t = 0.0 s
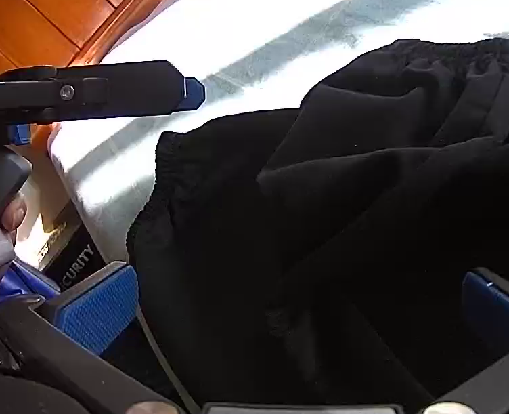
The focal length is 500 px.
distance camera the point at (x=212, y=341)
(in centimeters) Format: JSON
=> {"result_cm": 29.4}
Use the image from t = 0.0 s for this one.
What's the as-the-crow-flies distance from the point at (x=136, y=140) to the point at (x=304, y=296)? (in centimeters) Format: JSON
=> {"result_cm": 39.0}
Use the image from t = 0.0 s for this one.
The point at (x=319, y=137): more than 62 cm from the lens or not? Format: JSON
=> {"result": false}
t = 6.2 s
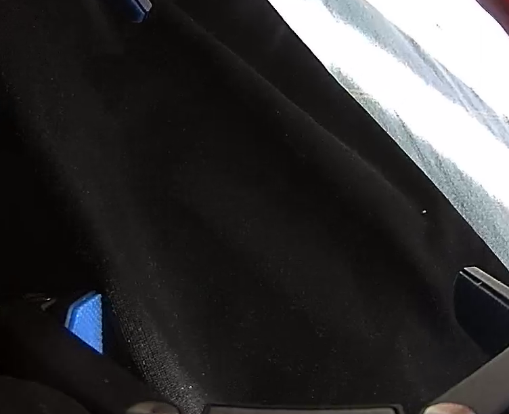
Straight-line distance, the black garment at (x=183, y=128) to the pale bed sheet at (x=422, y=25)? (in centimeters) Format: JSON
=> {"result_cm": 34.9}
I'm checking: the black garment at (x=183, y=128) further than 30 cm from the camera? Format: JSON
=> {"result": false}
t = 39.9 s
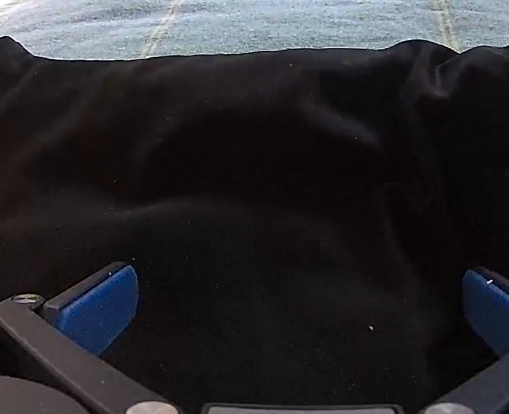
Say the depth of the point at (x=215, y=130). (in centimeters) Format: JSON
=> {"result_cm": 18.3}
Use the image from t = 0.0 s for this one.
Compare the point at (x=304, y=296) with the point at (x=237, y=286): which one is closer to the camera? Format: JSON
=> {"result": "point at (x=304, y=296)"}
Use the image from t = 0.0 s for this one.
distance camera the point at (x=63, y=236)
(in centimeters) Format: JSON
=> {"result_cm": 120.5}
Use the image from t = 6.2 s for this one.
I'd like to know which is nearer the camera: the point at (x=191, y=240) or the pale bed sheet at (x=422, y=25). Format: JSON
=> {"result": "point at (x=191, y=240)"}
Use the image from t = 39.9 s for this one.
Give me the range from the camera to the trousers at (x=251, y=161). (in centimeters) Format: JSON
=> {"result_cm": 17.6}
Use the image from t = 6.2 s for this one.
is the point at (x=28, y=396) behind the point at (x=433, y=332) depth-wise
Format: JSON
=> {"result": false}
